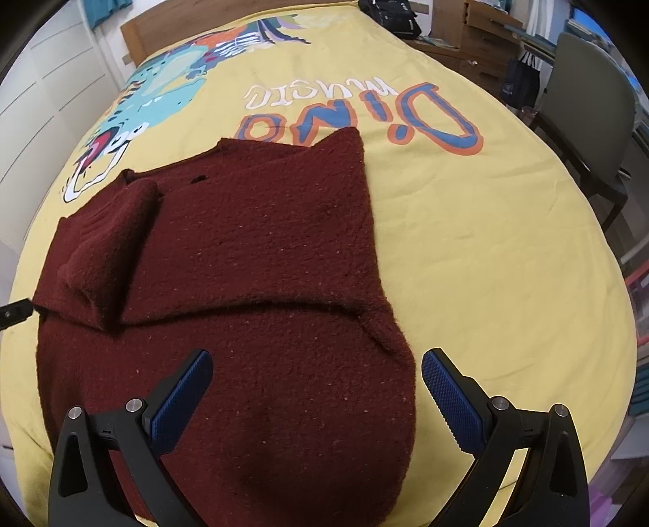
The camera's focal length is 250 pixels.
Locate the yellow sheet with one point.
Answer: (487, 251)
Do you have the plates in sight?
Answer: nope
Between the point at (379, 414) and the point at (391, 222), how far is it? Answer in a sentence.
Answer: The Euclidean distance from the point at (391, 222) to the point at (379, 414) measures 15.8 cm.
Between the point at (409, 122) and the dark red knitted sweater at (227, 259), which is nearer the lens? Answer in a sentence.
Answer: Between the dark red knitted sweater at (227, 259) and the point at (409, 122), the lens is nearest to the dark red knitted sweater at (227, 259).
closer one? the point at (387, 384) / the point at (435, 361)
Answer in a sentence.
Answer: Between the point at (387, 384) and the point at (435, 361), the lens is nearest to the point at (435, 361).
